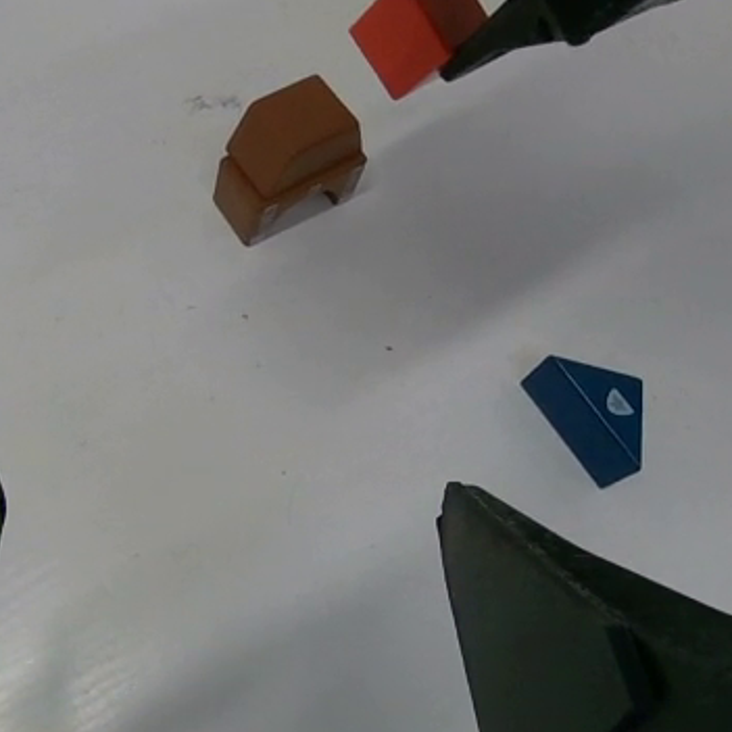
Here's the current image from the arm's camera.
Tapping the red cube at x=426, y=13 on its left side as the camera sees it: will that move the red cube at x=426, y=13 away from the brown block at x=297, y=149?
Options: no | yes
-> yes
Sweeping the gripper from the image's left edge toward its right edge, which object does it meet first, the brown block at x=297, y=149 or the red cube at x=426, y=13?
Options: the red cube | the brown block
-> the brown block
